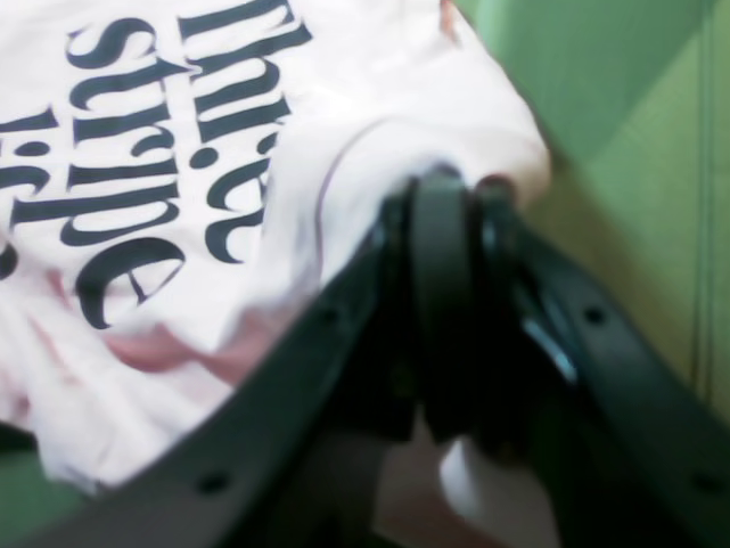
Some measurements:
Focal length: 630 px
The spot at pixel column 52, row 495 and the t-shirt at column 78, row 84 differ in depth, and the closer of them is the spot at pixel column 52, row 495.
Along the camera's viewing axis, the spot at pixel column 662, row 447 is 2.3 inches out.
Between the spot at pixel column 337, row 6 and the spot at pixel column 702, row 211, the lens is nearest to the spot at pixel column 702, row 211.
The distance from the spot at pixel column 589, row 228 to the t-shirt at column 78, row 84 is 11.9 inches.
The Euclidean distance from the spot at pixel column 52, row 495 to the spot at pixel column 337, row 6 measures 11.3 inches.
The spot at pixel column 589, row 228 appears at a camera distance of 11.7 inches.
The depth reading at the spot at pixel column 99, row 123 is 14.7 inches.
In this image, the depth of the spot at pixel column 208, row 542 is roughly 2.1 inches.
